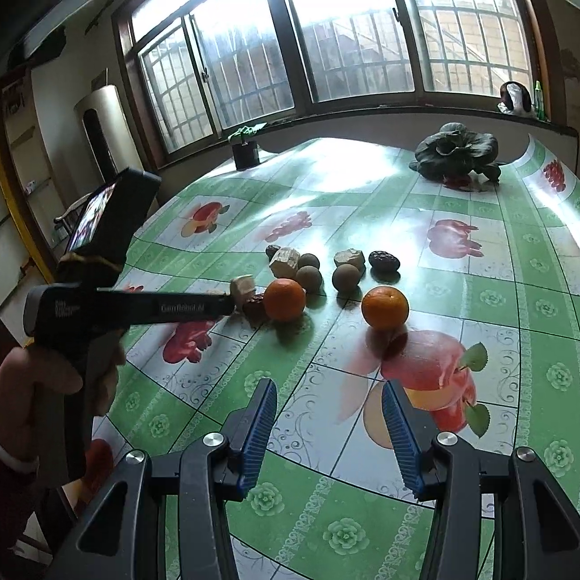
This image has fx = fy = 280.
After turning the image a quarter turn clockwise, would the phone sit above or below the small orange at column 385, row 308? above
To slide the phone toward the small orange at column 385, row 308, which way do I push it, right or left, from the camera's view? right
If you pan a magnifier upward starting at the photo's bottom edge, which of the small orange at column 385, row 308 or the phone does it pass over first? the small orange
